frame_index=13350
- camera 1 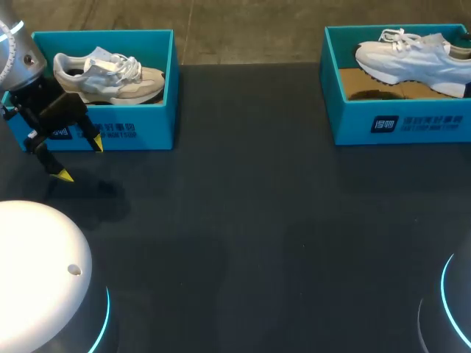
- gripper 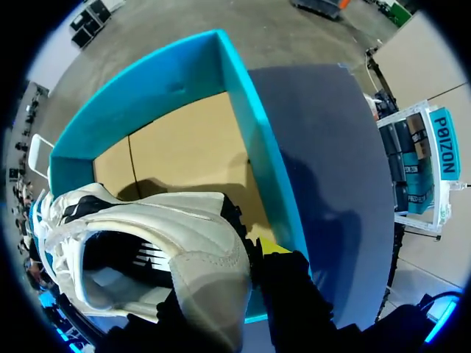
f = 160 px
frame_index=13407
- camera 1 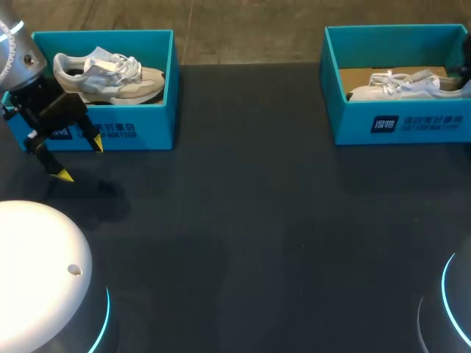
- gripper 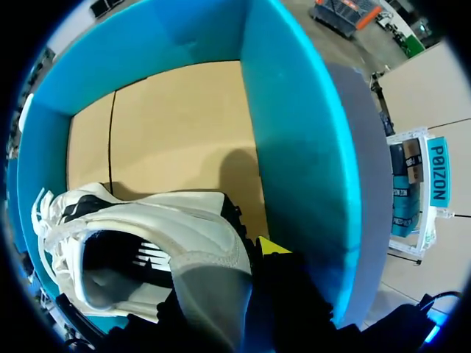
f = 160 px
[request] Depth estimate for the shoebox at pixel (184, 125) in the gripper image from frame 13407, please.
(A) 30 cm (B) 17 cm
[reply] (B) 17 cm
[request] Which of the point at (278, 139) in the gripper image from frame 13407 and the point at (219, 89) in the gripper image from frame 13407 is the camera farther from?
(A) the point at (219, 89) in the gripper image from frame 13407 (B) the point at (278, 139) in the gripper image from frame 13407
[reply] (A) the point at (219, 89) in the gripper image from frame 13407
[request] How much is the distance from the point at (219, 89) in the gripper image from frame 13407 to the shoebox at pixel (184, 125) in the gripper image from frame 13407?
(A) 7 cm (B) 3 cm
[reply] (A) 7 cm
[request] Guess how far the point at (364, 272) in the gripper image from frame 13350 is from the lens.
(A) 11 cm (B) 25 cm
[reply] (B) 25 cm
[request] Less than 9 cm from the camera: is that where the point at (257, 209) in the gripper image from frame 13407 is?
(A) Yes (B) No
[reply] (B) No
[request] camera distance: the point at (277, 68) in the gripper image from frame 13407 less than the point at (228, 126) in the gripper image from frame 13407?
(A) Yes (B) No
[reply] (A) Yes
